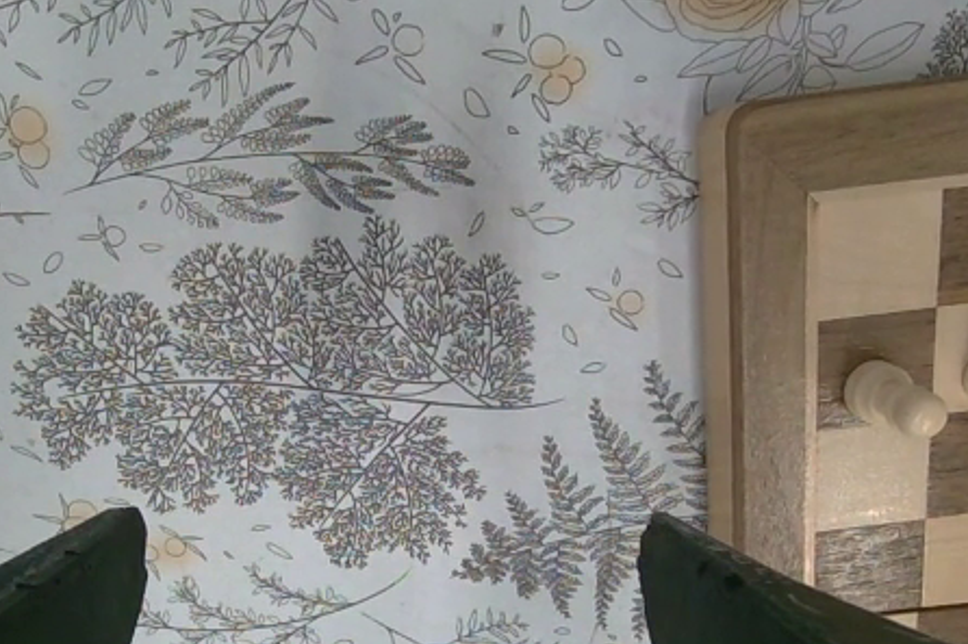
Query: Width of the pale pawn at (x=880, y=391) please. (Unit: mm) Roughly is fine. Tell me briefly.
Result: My estimate is 13 mm.
Query: Kindly provide the distance between the board at (x=903, y=226) and the pale pawn at (x=880, y=391). (Unit: mm) Roughly is fine. Tell me briefly.
Result: roughly 42 mm
Query: how long is the pale pawn at (x=880, y=391) actually, not in the image
(Unit: mm) Roughly is fine. Tell me briefly.
Result: Maybe 27 mm.
